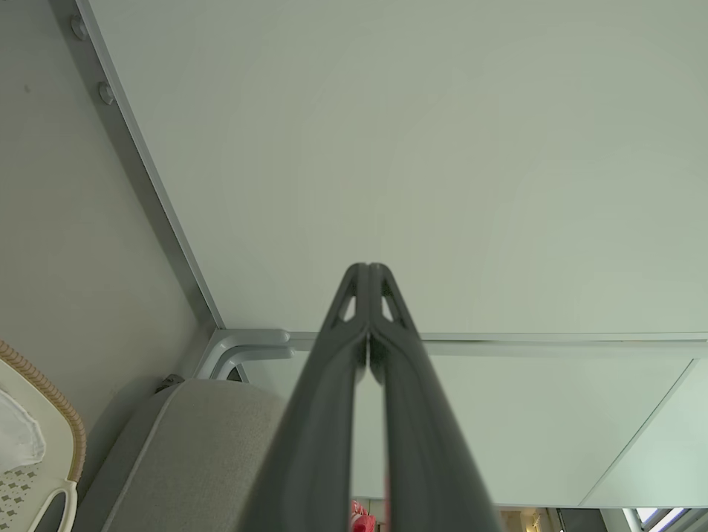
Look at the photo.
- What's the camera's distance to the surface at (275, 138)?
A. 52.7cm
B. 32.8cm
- A.
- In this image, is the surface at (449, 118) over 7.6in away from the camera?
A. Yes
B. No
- A.
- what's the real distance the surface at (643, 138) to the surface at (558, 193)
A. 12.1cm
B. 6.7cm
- A.
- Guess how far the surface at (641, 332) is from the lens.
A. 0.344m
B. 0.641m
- B.
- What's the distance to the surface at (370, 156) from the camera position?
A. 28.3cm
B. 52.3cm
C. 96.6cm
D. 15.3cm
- B.
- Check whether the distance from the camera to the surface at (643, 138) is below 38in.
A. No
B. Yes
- B.
